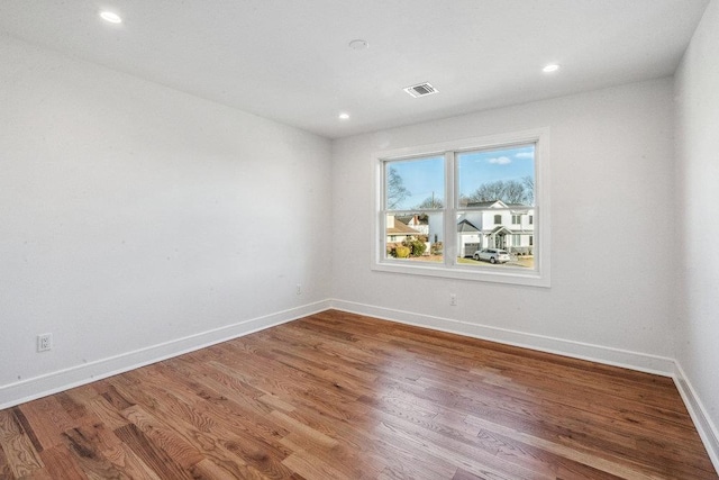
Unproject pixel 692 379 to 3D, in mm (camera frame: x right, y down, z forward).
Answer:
(2302, 963, 2285)

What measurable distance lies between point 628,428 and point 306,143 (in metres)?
4.31

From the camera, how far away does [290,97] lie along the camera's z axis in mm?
3361

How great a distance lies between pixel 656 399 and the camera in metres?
2.39

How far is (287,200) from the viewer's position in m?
4.35

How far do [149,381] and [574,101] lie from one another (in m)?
4.54

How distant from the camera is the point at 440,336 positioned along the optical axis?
3781 millimetres

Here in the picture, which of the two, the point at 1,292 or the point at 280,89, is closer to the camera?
the point at 1,292

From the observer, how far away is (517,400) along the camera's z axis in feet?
7.80

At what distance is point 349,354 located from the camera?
3238 mm

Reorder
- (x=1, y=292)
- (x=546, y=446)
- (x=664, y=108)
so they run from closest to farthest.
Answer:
(x=546, y=446), (x=1, y=292), (x=664, y=108)

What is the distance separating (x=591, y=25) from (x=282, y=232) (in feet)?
11.6

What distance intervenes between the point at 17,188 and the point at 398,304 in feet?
12.4

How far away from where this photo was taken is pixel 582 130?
10.3 ft

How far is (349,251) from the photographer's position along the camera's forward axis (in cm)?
485

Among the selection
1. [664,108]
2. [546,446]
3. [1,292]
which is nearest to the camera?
[546,446]

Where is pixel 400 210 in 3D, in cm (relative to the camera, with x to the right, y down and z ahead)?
(56, -40, 455)

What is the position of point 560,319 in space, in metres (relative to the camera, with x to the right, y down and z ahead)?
(1.98, 0.79, 3.27)

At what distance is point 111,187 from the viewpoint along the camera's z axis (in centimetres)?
278

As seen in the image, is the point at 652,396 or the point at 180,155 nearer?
the point at 652,396

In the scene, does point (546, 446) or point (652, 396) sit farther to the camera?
point (652, 396)

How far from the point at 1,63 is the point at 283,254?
113 inches

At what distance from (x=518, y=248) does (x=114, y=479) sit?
3.77 m
